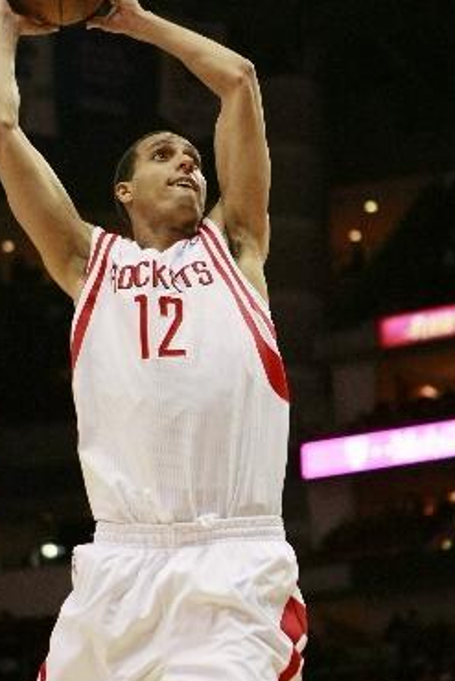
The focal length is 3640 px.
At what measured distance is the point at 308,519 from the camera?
53.1 metres

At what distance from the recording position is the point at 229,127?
10.3 m

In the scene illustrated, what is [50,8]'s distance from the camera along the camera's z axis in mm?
10274

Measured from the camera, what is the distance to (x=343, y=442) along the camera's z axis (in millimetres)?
51524

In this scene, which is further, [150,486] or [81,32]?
[81,32]

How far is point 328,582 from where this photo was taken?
4886 cm

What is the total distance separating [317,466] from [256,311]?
41.9 metres

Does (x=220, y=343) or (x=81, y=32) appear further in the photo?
(x=81, y=32)

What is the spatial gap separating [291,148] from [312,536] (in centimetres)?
748

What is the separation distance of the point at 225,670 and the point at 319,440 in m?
43.0

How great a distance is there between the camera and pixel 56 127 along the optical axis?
43.7 meters

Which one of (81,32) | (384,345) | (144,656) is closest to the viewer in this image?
(144,656)

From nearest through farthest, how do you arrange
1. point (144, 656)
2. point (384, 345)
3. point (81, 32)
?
point (144, 656)
point (81, 32)
point (384, 345)

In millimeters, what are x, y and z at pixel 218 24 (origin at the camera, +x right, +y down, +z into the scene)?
(-127, -4349, 50089)

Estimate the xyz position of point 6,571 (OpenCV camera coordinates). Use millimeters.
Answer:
(-3007, 3145, 49453)

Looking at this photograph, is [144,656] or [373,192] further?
[373,192]

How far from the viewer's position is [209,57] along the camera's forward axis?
10234mm

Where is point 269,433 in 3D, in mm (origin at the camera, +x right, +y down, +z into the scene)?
(113, 248, 9682)

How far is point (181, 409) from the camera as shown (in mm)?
9472

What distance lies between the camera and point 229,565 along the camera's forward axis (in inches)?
366

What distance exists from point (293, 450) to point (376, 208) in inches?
362

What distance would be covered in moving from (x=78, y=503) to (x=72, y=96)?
11.0 m

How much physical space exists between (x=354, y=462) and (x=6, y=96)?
135 ft
